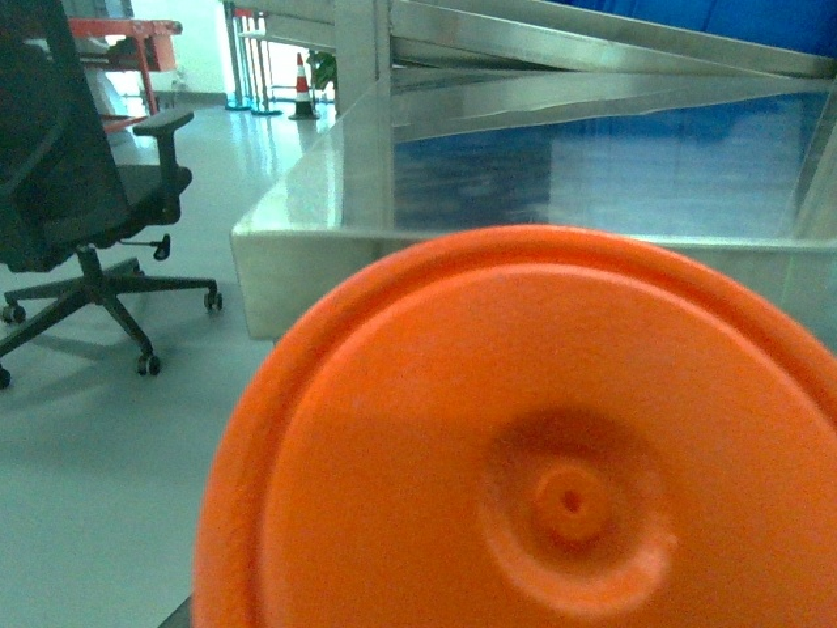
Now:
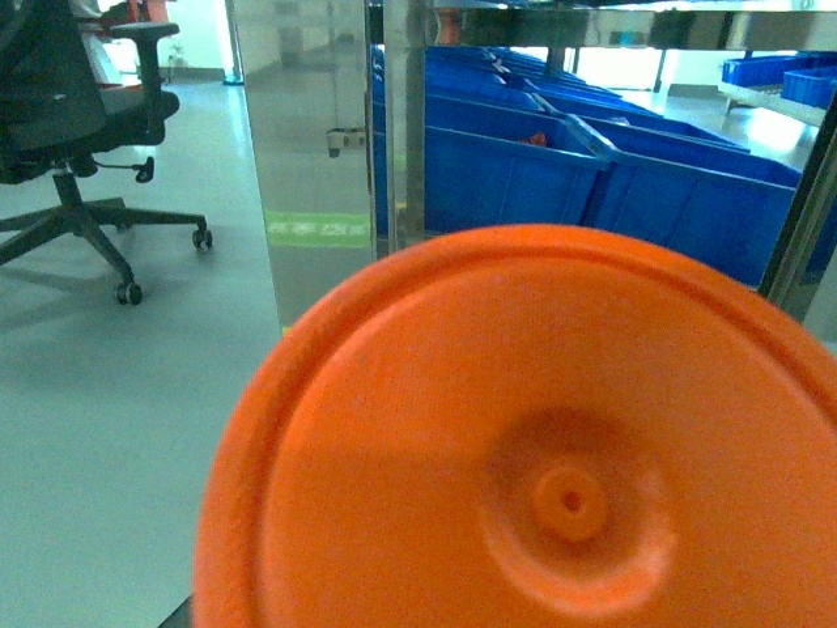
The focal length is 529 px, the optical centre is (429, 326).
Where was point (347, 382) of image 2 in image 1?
moved
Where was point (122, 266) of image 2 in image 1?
[140, 337]
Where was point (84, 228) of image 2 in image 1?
[104, 299]
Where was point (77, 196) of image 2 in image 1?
[98, 268]
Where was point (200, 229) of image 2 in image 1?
[211, 292]
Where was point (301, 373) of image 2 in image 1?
on the gripper
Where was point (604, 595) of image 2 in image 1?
on the gripper
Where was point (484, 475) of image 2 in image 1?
moved
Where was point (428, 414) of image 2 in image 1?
moved
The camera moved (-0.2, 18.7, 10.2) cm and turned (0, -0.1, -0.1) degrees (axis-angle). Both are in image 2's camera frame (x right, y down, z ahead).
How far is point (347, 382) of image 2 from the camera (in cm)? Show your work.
Match in image 1: it moved, so can't triangulate
Depth ≈ 8.2 cm
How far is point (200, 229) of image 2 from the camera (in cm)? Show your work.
Match in image 1: (211, 292)
Lens distortion: small
With the camera's turn undone = (211, 292) rotated by (0, 0.1, 0.1) degrees = (212, 292)
Disparity in y = 292 − 229 = 63 px
Pixels from centre = 292 − 326 = -34 px
Depth = (focal length × move down − pixels from centre × move ahead) / disparity = (529 × 18.7 − (-34) × 10.2) / 63 = (9892.3 − (-346.8)) / 63 = 10239.1 / 63 = 162.5 cm
